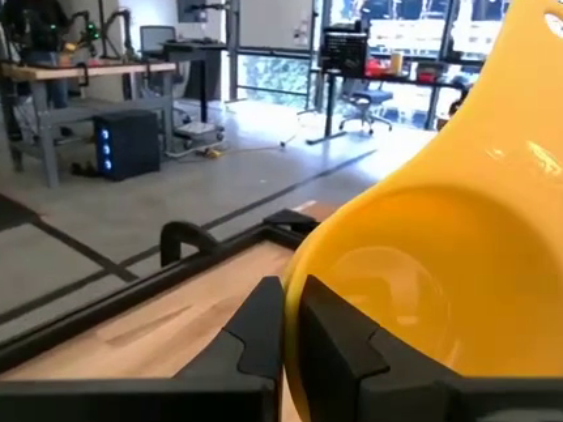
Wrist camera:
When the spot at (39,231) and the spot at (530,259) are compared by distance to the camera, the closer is the spot at (530,259).
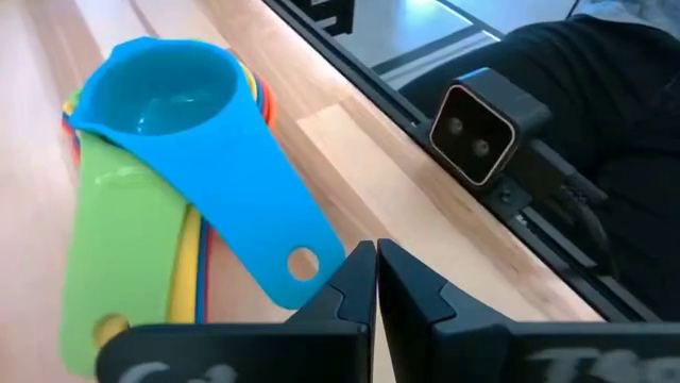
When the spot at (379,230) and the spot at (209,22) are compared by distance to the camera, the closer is the spot at (379,230).
